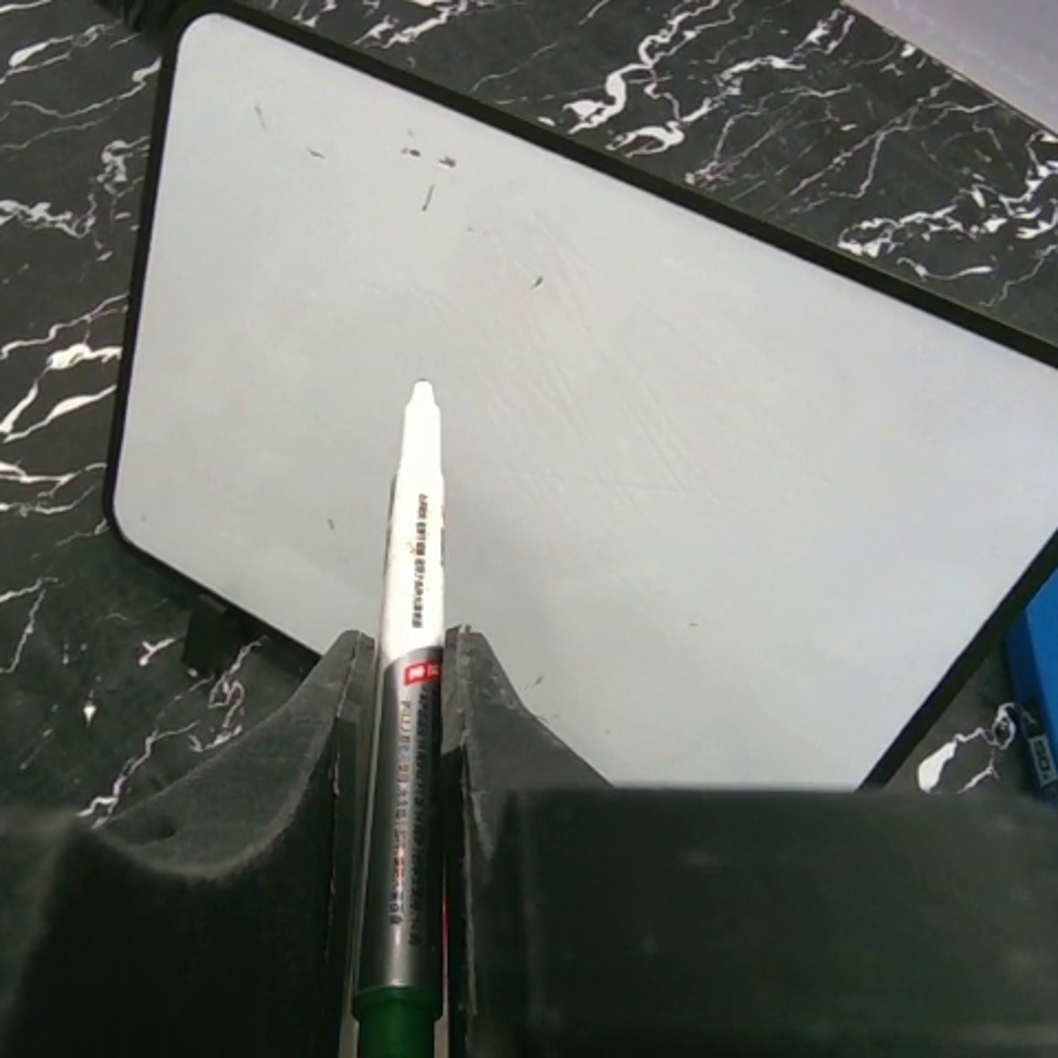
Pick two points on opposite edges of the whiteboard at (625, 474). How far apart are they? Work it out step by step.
Physical size ≈ 29.2 cm
Edge pixels: (137, 265), (992, 632)
Size in the image = sqrt((992 - 137)^2 + (632 - 265)^2) = 930 px
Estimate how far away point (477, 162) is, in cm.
26.9
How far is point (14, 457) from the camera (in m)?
0.43
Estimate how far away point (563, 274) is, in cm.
27.1
